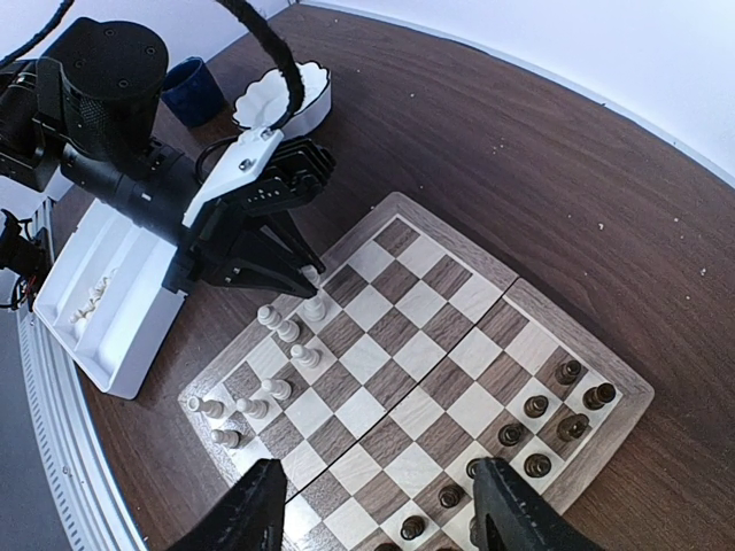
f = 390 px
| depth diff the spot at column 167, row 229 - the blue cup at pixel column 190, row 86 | -267 mm |
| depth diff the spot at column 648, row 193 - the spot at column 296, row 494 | 62 mm |
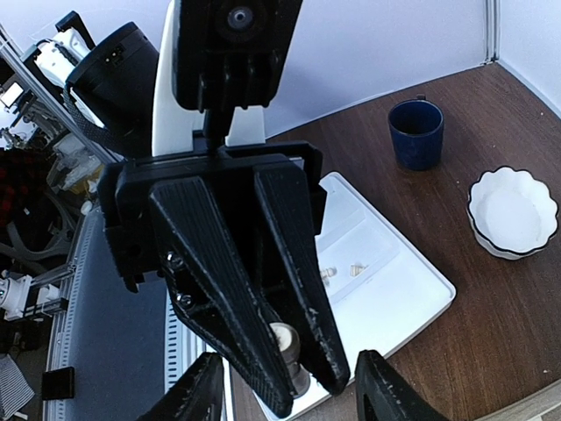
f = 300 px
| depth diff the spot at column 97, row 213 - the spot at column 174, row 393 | 716 mm |
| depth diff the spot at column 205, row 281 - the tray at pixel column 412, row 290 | -274 mm |
